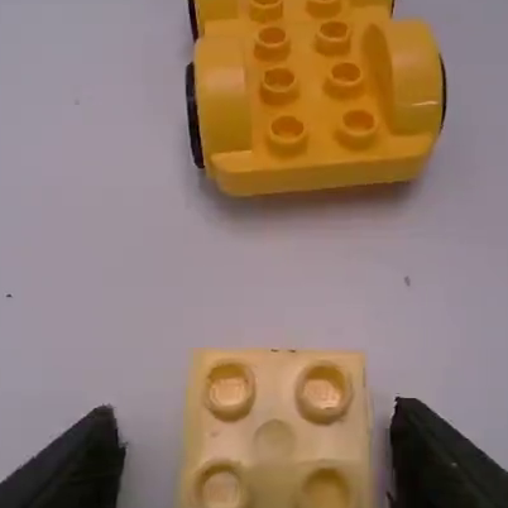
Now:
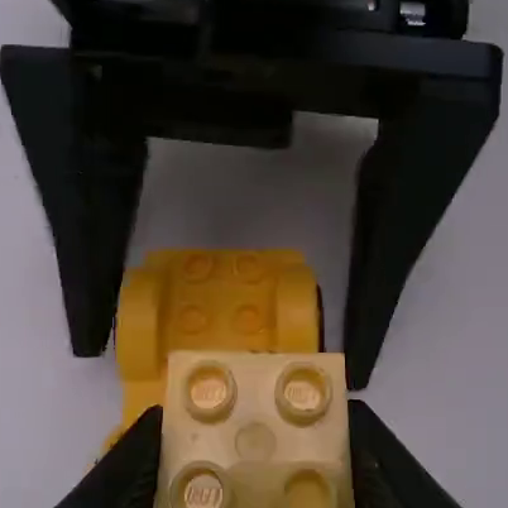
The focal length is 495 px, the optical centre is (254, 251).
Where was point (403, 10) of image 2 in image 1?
out of view
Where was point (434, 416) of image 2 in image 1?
[507, 67]
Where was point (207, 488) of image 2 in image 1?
moved
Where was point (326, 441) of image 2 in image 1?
moved
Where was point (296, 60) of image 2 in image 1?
out of view
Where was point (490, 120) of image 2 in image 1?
moved
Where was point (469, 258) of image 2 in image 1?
out of view
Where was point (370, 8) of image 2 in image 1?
out of view
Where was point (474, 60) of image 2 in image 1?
out of view
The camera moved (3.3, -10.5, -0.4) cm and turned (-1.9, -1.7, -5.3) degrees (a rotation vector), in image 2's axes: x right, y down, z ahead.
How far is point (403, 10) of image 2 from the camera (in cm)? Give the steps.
Same point in image 1: out of view, so can't triangulate
Depth ≈ 11.5 cm
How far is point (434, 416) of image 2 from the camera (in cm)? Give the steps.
Same point in image 1: (507, 67)
Lens distortion: small
With the camera's turn undone = (507, 67) rotated by (1.9, 1.7, 5.3) degrees = (546, 71)
Disparity in y = 71 - 416 = -345 px
Pixels from centre = 71 - 251 = -180 px
Depth = (focal length * move down - pixels from centre * move ahead) / disparity = (495 * (-10.5) - (-180) * (-0.4)) / (-345) = (-5197.5 - 72) / (-345) = -5269.5 / (-345) = 15.3 cm
